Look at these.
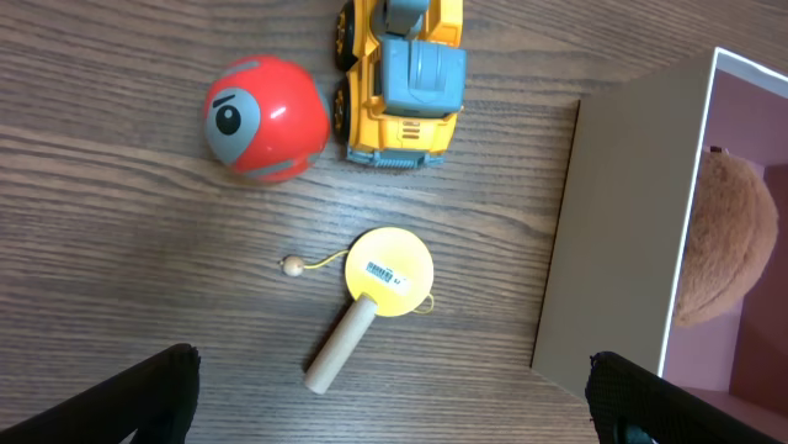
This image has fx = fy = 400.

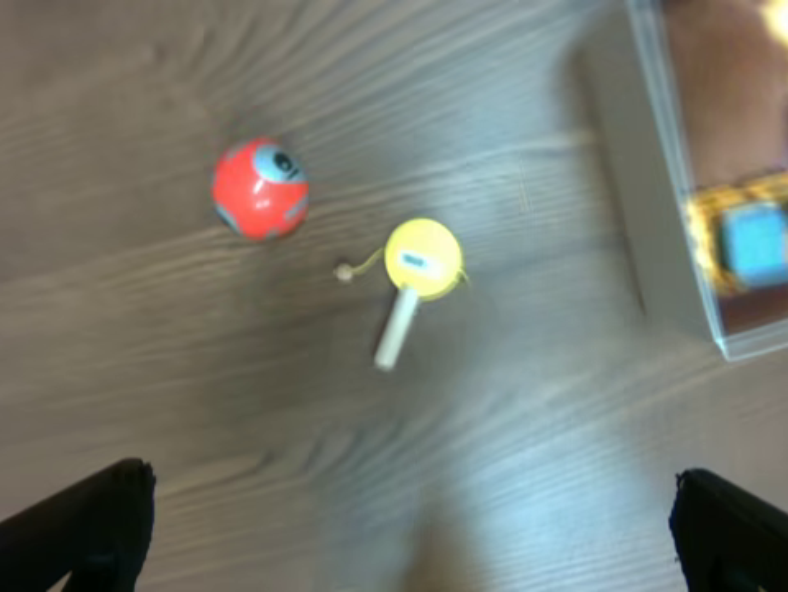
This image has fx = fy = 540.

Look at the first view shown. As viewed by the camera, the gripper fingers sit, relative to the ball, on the right.
